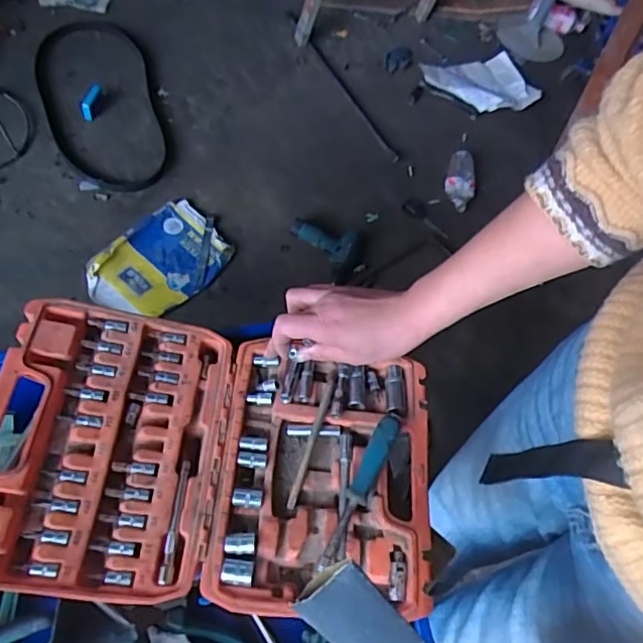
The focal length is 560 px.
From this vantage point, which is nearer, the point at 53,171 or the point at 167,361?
the point at 167,361

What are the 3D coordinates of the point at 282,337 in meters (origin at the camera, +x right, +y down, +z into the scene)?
(-0.034, 0.014, 0.499)

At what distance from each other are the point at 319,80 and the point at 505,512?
1.413m

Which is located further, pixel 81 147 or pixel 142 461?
pixel 81 147

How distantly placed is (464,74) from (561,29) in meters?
0.546

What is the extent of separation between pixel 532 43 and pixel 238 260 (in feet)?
4.793

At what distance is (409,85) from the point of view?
5.839 ft

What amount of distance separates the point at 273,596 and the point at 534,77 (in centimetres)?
199.7

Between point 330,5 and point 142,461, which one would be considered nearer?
point 142,461

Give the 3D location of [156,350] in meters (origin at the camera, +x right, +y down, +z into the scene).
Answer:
(-0.157, 0.027, 0.537)

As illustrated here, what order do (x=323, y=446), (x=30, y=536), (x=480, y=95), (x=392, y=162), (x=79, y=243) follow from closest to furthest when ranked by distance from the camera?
(x=30, y=536) → (x=323, y=446) → (x=79, y=243) → (x=392, y=162) → (x=480, y=95)

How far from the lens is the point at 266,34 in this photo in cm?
166.7

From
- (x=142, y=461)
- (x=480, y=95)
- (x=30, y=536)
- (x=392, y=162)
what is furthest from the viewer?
(x=480, y=95)

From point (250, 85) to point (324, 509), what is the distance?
1.379 meters

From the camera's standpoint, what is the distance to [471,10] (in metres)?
2.006

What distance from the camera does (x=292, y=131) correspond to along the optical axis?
159.1 centimetres

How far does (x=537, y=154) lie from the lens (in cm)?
179.6

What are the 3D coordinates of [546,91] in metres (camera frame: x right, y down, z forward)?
(0.769, -0.786, 1.925)

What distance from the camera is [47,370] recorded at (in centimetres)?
49.1

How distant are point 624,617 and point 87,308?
0.521 metres

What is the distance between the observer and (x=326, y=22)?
1715mm

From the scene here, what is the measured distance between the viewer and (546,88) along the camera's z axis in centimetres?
193.2

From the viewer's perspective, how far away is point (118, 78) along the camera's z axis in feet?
4.798
